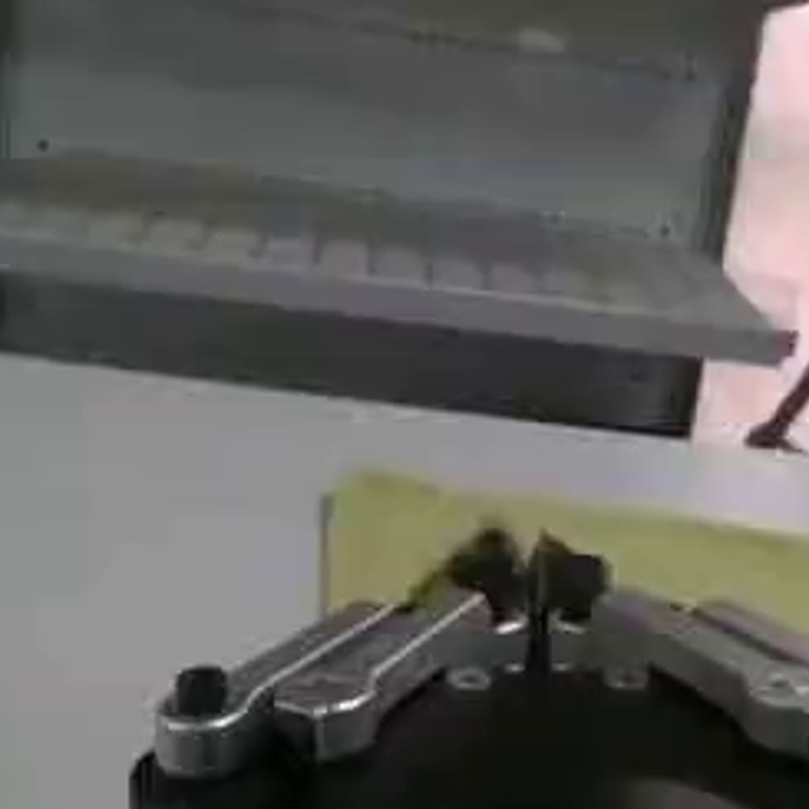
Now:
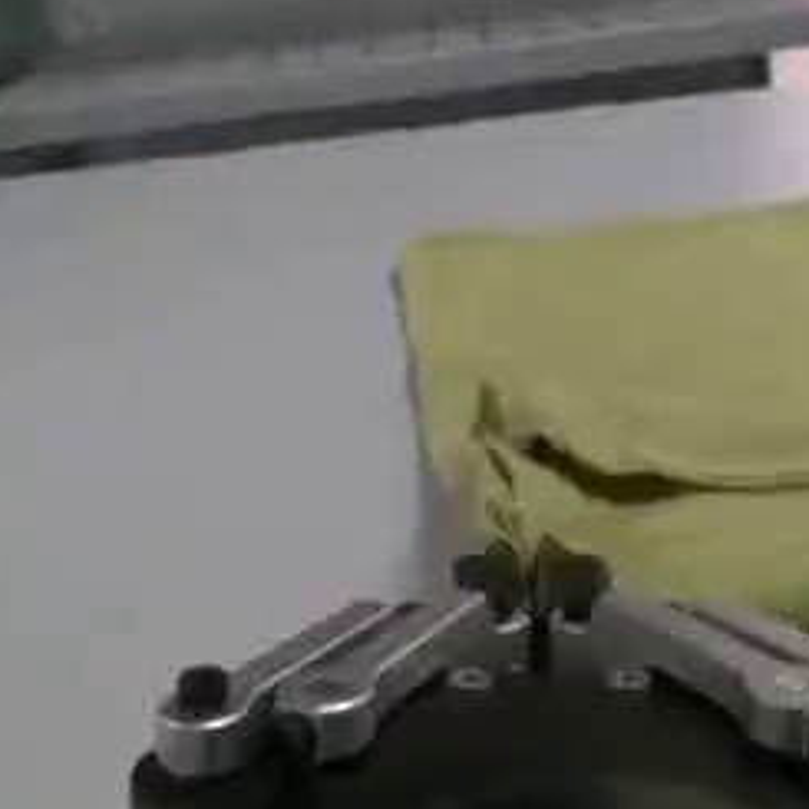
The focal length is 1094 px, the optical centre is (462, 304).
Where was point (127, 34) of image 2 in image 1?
[73, 166]
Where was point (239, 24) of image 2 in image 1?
[188, 187]
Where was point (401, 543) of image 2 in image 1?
out of view
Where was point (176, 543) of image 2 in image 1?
out of view
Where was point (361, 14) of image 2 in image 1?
[313, 210]
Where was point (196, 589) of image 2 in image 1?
out of view
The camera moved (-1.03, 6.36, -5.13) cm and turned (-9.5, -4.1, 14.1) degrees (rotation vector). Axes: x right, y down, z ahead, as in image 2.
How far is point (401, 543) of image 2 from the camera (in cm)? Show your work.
In image 1: out of view, so can't triangulate
Estimated depth ≈ 28.1 cm
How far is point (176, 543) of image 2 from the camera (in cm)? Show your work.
In image 1: out of view, so can't triangulate
Estimated depth ≈ 29.1 cm
